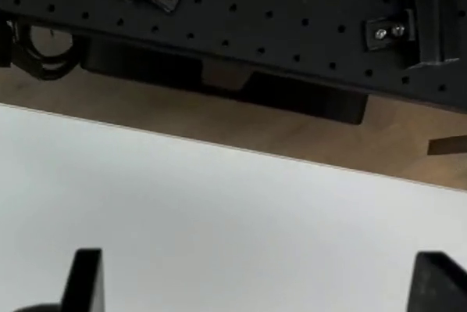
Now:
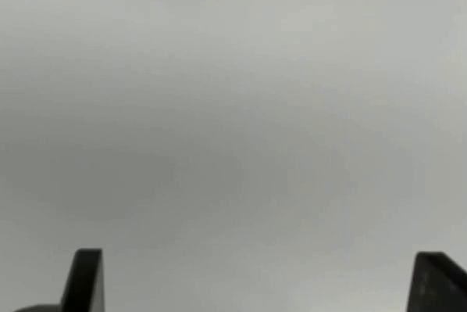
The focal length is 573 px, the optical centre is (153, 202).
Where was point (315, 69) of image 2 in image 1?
[247, 286]
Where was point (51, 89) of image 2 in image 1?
[42, 268]
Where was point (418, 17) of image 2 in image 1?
[333, 259]
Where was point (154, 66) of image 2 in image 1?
[122, 263]
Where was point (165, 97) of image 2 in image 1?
[128, 288]
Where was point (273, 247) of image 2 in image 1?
out of view
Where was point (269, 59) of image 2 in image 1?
[211, 272]
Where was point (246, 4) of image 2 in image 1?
[198, 229]
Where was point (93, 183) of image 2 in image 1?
out of view
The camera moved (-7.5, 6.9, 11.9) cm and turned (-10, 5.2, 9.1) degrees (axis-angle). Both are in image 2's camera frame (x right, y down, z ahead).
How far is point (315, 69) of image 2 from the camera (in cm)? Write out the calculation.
Match in image 1: (247, 286)
Lens distortion: small
With the camera's turn undone = (247, 286) rotated by (10, -5.2, -9.1) degrees = (198, 174)
Disparity in x = 198 - 315 = -117 px
Pixels from centre = 198 - 153 = 45 px
Depth = (focal length · move right - pixels from centre · move ahead) / disparity = (573 · (-7.5) - 45 · 11.9) / (-117) = (-4297.5 - 535.5) / (-117) = -4833 / (-117) = 41.3 cm
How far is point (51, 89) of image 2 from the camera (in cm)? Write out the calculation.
Match in image 1: (42, 268)
Lens distortion: small
With the camera's turn undone = (42, 268) rotated by (10, -5.2, -9.1) degrees = (-8, 189)
Disparity in y = 189 - 89 = 100 px
Pixels from centre = 189 - 202 = -13 px
Depth = (focal length · move down - pixels from centre · move ahead) / disparity = (573 · 6.9 - (-13) · 11.9) / 100 = (3953.7 - (-154.7)) / 100 = 4108.4 / 100 = 41.1 cm
